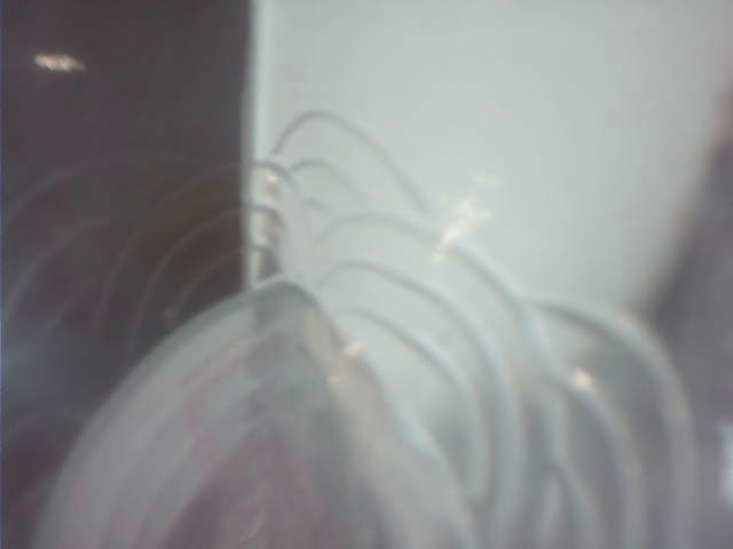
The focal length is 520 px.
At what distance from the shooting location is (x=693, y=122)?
160mm

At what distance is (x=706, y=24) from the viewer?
0.500 ft

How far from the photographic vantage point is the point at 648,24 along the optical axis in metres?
0.170
